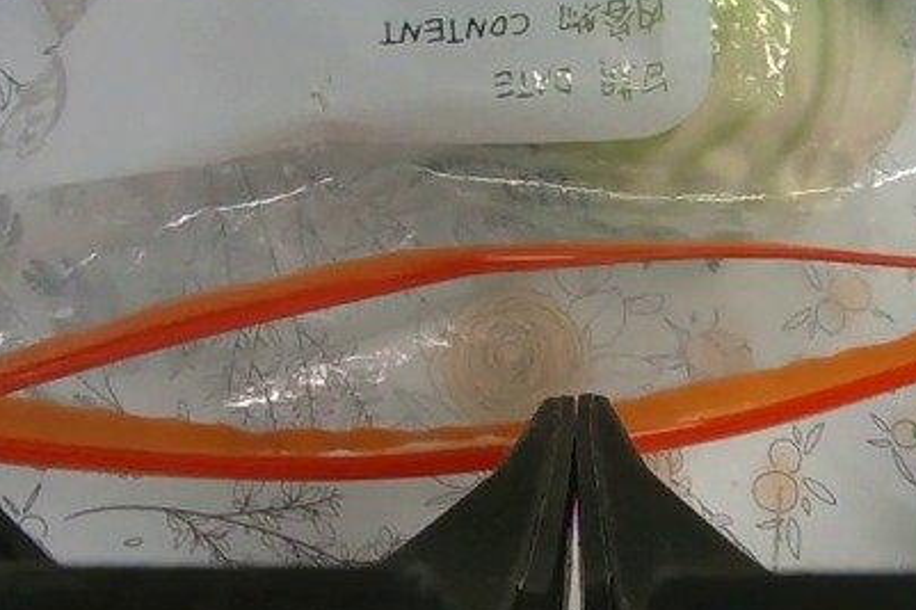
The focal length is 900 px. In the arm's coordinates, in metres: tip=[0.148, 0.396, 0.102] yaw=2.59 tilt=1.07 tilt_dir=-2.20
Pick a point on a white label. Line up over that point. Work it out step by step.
White label: at (426, 1)
Going straight down, the gripper lands at: (536, 443)
Gap right in the image ≈ -0.026 m
Gap up in the image ≈ 0.065 m
Image right, in the arm's axes = (cos(yaw), sin(yaw)) = (cos(2.59), sin(2.59)) = (-0.852, 0.524)
Image up, in the arm's axes = (-sin(yaw), cos(yaw)) = (-0.524, -0.852)
Move = gap right * image right + gap up * image up = -0.026 * (-0.852, 0.524) + 0.065 * (-0.524, -0.852) = (-0.012, -0.069) m
Goal = tip + move = (0.148, 0.396) + (-0.012, -0.069) = (0.136, 0.327) m
Distance to move = sqrt((-0.012)^2 + (-0.069)^2) = 0.070 m
Already lined up (within 0.02 m)? 0.070 >= 0.02, so no
